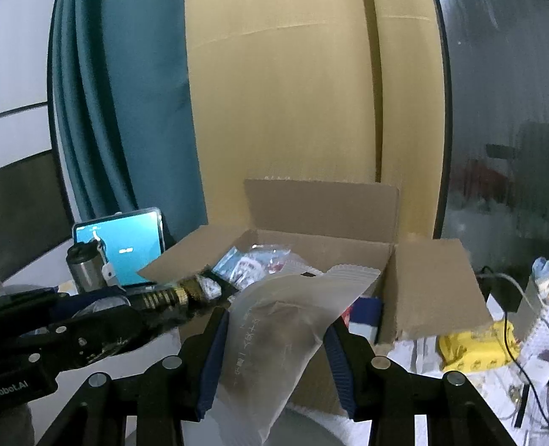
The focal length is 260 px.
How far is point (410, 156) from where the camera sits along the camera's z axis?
323 millimetres

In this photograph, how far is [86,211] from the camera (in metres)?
0.546

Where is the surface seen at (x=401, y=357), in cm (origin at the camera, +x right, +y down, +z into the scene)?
(19.8, 20.5, 33.2)

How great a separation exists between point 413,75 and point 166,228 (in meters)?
0.574

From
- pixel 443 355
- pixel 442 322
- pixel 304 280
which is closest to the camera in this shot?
pixel 304 280

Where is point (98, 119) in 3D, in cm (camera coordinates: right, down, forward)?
(-40.4, -24.8, 46.9)

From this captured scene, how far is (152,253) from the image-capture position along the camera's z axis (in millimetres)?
542

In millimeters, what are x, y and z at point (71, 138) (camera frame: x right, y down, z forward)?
(-498, -221, 475)

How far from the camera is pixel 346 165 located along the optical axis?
0.394m

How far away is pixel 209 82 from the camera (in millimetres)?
390

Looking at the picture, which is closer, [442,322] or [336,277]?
[336,277]

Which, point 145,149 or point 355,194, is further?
point 145,149

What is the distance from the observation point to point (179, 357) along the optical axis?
0.077 metres

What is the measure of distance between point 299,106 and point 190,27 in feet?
0.815

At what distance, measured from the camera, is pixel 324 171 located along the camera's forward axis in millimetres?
408

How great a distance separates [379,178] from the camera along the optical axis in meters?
0.392

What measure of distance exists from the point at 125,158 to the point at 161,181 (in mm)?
104

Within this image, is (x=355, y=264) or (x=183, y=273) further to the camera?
(x=355, y=264)

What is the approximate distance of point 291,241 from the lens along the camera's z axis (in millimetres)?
489

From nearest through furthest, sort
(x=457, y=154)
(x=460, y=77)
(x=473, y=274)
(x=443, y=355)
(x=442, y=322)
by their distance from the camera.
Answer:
(x=442, y=322) → (x=473, y=274) → (x=443, y=355) → (x=460, y=77) → (x=457, y=154)

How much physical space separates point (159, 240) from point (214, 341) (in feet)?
1.705

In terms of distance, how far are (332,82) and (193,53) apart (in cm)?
24.2

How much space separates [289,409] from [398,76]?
1.496 feet
